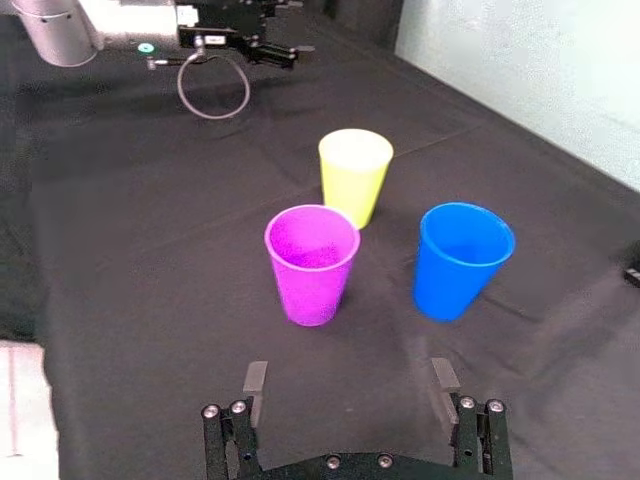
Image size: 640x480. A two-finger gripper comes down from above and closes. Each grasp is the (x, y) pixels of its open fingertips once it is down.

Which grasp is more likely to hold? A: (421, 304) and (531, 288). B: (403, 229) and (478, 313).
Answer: B

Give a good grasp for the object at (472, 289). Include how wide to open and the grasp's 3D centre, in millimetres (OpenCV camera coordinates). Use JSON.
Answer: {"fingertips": [[402, 238], [511, 282]], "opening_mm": 86, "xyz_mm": [99, 10, 298]}

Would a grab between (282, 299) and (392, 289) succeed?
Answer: No

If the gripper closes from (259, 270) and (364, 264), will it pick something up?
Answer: Yes

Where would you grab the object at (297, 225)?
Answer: [[252, 261], [370, 266]]

